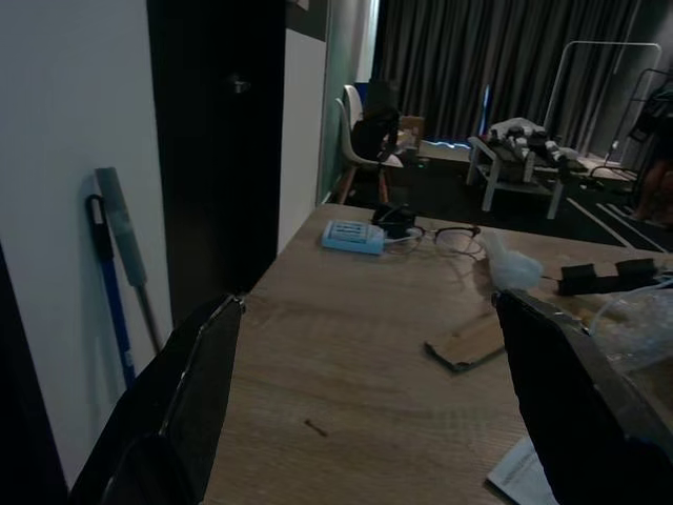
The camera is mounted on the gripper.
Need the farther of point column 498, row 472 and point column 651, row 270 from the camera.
point column 651, row 270

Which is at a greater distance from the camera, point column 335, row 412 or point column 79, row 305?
point column 79, row 305

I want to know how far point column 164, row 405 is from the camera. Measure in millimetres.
69

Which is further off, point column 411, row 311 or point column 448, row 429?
point column 411, row 311

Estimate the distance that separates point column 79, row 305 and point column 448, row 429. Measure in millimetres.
599

